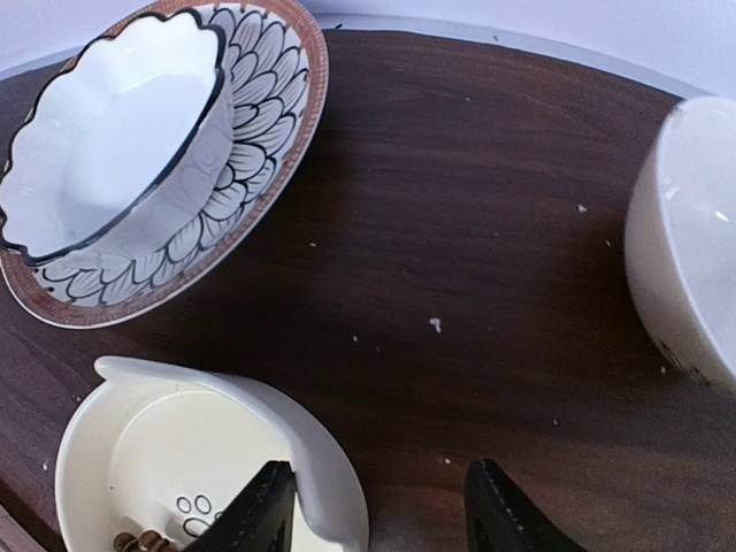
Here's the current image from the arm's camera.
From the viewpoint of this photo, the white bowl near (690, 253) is 13.2 cm away.
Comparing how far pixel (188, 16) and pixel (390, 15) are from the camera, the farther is pixel (390, 15).
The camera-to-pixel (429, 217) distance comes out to 16.6 cm.
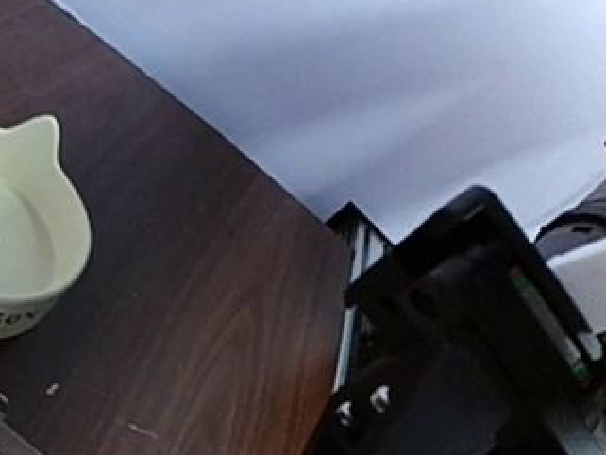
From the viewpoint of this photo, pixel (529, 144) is 65.2 cm away.
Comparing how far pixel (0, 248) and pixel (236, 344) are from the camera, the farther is pixel (236, 344).
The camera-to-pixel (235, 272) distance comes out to 48.8 cm.
